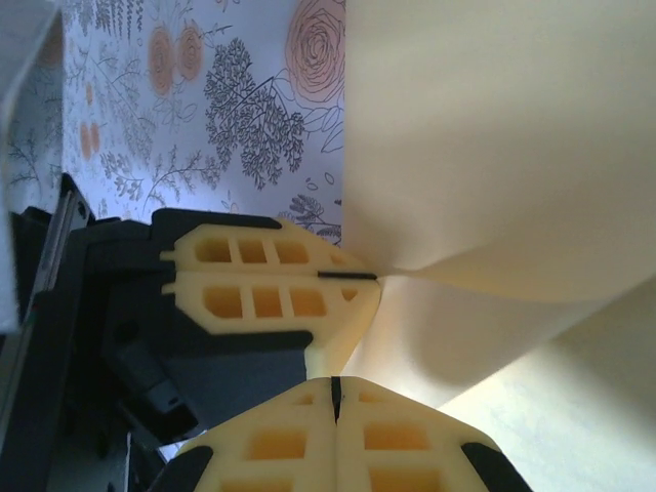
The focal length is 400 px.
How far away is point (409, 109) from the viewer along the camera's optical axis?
11.8 centimetres

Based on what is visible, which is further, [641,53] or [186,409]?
[186,409]

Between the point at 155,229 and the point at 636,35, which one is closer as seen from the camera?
the point at 636,35

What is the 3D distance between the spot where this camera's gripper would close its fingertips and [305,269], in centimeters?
4.1

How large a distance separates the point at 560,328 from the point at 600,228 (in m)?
0.026

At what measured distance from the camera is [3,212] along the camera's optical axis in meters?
0.064

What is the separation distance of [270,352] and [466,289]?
57 mm

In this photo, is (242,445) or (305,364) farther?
(305,364)

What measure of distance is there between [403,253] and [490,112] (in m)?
0.048

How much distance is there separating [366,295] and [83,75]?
39.1 centimetres

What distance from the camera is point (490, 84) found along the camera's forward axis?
100mm

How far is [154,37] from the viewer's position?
0.244 metres

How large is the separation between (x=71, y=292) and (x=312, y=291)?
61 millimetres

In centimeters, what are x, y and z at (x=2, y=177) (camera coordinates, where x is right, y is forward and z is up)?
(-5.1, 6.2, 1.1)

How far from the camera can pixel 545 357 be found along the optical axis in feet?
0.325

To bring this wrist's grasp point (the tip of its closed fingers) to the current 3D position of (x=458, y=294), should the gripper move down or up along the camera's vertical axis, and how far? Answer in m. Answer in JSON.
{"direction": "up", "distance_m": 0.022}

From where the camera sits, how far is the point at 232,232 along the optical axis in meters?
0.123

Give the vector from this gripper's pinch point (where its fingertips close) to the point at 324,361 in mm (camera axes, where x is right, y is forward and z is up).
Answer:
(-3, 12, 5)

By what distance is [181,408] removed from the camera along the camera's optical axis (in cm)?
11.1

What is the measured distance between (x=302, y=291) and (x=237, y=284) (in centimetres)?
1.9

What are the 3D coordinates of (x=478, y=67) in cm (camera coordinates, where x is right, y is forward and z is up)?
(3.7, 10.1, 4.5)

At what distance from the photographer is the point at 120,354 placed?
0.290 ft

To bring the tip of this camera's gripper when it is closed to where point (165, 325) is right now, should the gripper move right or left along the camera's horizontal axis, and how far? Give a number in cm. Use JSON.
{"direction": "left", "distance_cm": 4.0}

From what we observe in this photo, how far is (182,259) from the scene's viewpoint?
0.355 ft

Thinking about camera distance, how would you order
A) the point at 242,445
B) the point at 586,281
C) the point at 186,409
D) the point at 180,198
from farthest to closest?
the point at 180,198 > the point at 186,409 > the point at 586,281 > the point at 242,445

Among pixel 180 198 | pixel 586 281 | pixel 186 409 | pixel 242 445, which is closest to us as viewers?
pixel 242 445

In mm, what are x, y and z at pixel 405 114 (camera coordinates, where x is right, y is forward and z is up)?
(22, 119, 39)
